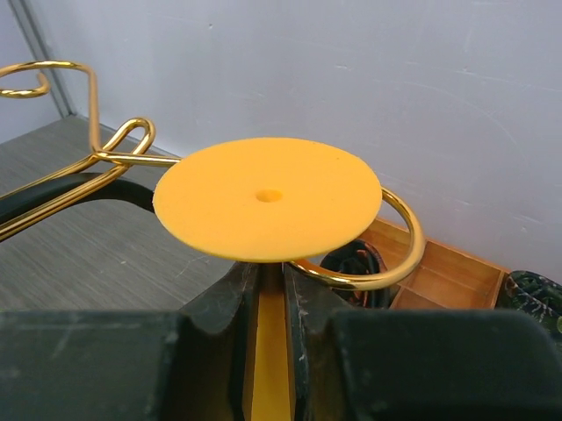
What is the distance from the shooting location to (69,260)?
1.502ft

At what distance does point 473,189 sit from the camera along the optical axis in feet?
1.229

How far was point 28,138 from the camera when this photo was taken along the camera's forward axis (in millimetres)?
699

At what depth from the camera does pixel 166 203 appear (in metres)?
0.107

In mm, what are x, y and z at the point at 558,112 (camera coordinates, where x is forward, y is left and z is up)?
(296, -244, 88)

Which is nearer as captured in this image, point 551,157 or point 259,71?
point 551,157

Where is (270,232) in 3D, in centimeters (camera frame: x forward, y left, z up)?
(10.3, 0.2, -0.5)

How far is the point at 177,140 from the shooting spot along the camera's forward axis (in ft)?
2.103

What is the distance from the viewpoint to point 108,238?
487 mm

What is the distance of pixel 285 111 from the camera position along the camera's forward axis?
46.4 cm

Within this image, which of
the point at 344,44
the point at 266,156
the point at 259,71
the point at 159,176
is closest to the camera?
the point at 266,156

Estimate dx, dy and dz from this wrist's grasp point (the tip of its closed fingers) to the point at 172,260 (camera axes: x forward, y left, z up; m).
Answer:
(0.307, 0.135, -0.043)

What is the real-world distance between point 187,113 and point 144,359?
0.597 meters

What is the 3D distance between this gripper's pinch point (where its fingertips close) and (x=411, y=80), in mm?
290

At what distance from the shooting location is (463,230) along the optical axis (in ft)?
1.342

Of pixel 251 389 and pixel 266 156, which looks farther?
pixel 266 156

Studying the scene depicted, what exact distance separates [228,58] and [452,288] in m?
0.415

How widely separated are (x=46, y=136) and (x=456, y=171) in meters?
0.758

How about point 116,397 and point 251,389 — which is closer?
point 116,397

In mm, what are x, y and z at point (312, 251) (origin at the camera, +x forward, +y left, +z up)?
(98, -10, -10)

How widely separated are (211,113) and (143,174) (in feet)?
0.546

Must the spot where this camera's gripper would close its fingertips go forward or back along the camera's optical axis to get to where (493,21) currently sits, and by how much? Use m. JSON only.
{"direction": "forward", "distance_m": 0.138}

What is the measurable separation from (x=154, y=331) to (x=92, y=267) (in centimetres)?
47.7

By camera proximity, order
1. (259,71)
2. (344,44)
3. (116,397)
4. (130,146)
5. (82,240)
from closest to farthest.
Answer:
1. (116,397)
2. (344,44)
3. (259,71)
4. (82,240)
5. (130,146)

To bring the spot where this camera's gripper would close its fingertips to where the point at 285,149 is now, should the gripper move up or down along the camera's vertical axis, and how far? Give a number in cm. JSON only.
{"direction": "up", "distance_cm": 4.4}

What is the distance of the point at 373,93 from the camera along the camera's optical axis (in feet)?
1.249

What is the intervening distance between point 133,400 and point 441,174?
41.3 cm
